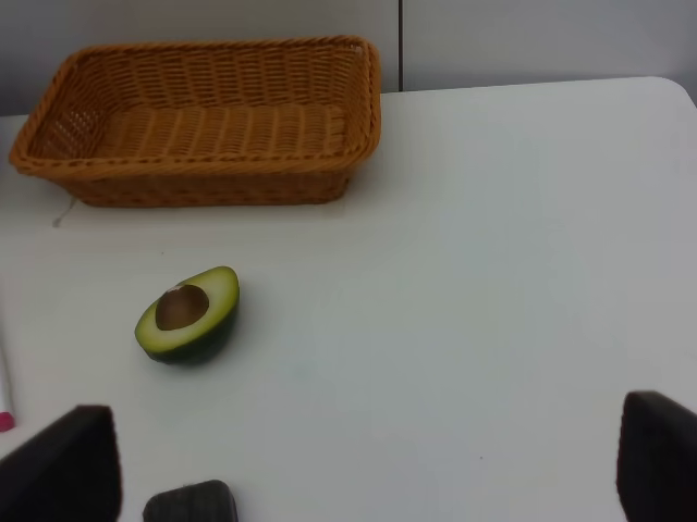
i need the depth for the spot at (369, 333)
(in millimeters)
467 mm
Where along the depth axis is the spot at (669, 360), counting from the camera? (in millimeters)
441 mm
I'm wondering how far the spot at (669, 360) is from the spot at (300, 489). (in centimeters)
25.4 cm
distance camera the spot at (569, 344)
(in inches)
17.8 in
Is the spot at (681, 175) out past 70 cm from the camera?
no
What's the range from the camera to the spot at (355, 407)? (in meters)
0.428 m
